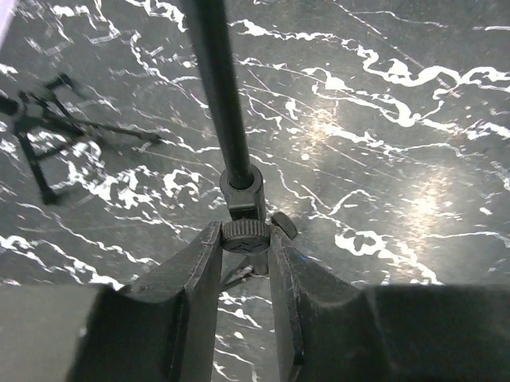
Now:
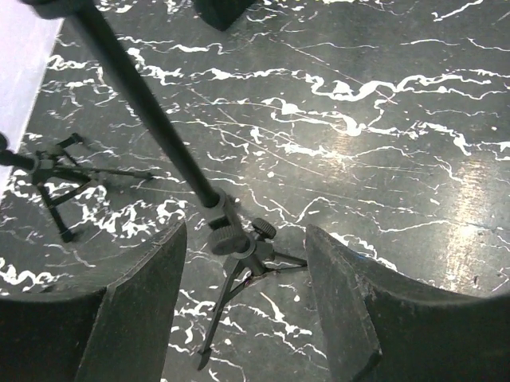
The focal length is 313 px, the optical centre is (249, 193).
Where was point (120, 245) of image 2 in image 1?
[115, 215]
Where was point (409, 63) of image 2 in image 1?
[480, 52]
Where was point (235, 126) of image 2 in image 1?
[267, 95]
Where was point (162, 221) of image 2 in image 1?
[169, 194]
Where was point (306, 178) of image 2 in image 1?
[346, 167]
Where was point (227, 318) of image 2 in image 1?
[240, 310]
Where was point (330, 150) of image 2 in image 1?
[376, 138]
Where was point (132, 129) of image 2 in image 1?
[138, 79]
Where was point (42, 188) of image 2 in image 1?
[24, 138]
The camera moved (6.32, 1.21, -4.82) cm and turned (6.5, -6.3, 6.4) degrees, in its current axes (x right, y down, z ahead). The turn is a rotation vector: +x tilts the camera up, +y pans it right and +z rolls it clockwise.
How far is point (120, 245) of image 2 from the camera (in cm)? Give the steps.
Same point in image 1: (115, 215)
Lens distortion: small
Corrected for the turn = (115, 215) rotated by (-6.5, 6.3, -6.4) degrees = (157, 262)
Parallax in x = 157 − 120 = 37 px
Pixels from centre = 157 − 249 = -92 px
Depth = (focal length × move right − pixels from centre × move ahead) ÷ parallax = (313 × 6.32 − (-92) × (-4.82)) ÷ 37 = (1978.16 − 443.44) ÷ 37 = 1534.72 ÷ 37 = 41.5 cm
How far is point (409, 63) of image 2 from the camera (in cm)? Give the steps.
Same point in image 1: (480, 52)
Lens distortion: small
Corrected for the turn = (480, 52) rotated by (-6.5, 6.3, -6.4) degrees = (508, 55)
Parallax in x = 508 − 409 = 99 px
Pixels from centre = 508 − 249 = 259 px
Depth = (focal length × move right − pixels from centre × move ahead) ÷ parallax = (313 × 6.32 − 259 × (-4.82)) ÷ 99 = (1978.16 − (-1248.38)) ÷ 99 = 3226.54 ÷ 99 = 32.6 cm
